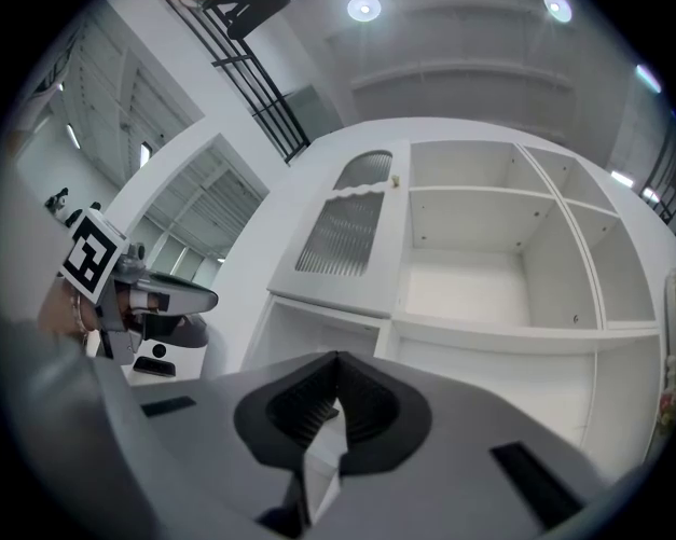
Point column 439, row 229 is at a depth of 43 cm.
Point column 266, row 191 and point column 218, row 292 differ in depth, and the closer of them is point column 218, row 292.
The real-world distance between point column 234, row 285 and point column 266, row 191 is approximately 116 cm.
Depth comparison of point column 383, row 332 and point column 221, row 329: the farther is point column 221, row 329.
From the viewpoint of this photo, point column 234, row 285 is 95 cm away.
